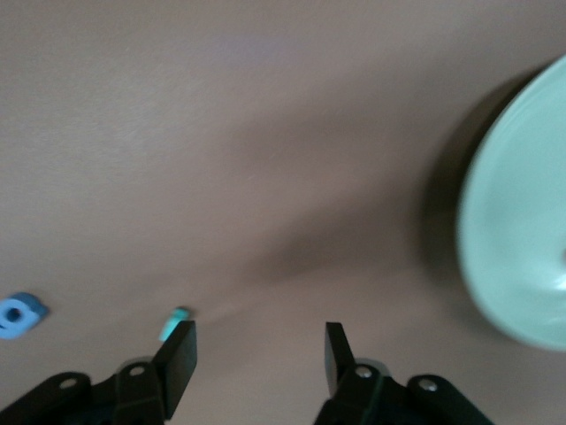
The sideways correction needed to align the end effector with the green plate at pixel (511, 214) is 16 cm to the right.
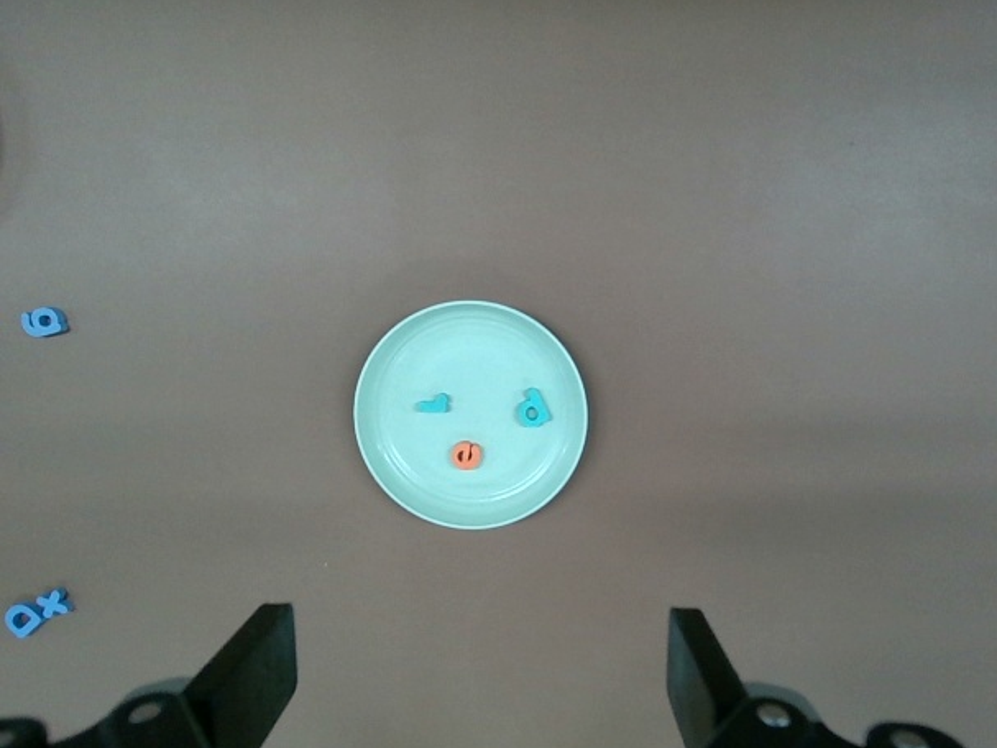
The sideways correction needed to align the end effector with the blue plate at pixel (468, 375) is 4 cm to the left.
